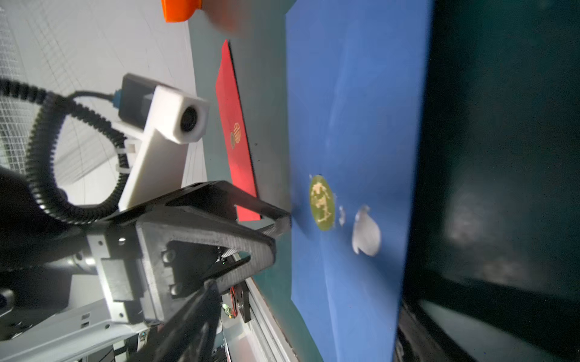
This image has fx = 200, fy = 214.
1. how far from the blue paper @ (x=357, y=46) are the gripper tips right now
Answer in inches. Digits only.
4.3
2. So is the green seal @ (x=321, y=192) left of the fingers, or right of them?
right
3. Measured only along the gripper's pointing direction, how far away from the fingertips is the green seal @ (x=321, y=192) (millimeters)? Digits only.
51
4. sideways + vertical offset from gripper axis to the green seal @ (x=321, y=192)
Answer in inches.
right by 0.6; up by 0.8
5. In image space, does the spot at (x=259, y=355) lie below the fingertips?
yes
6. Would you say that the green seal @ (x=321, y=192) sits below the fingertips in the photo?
no
